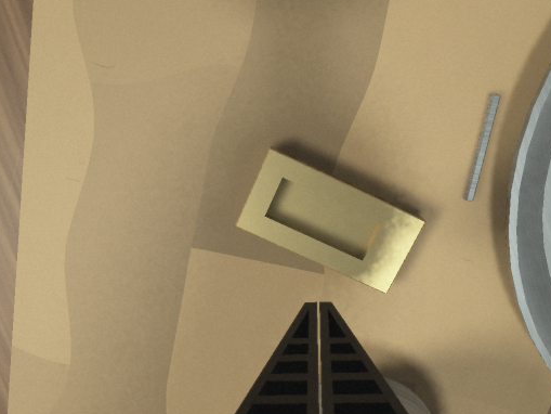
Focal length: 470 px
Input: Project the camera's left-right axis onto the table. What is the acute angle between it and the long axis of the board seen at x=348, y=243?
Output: approx. 24 degrees
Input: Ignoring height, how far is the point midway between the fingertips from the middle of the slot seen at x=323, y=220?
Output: approx. 0.7 inches
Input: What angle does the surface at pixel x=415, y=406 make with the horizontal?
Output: approx. 88 degrees
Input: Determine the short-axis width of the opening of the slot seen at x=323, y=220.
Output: approx. 0.7 inches
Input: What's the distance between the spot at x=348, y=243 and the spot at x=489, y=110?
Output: approx. 3.0 inches
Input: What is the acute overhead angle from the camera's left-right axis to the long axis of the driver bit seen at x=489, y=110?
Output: approx. 81 degrees
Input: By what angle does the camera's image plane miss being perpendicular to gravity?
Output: approx. 11 degrees
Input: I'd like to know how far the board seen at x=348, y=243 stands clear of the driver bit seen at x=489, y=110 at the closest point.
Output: approx. 0.7 inches
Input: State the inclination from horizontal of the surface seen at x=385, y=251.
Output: approx. 0 degrees
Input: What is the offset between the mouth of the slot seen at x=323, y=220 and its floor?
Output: approx. 0.2 inches
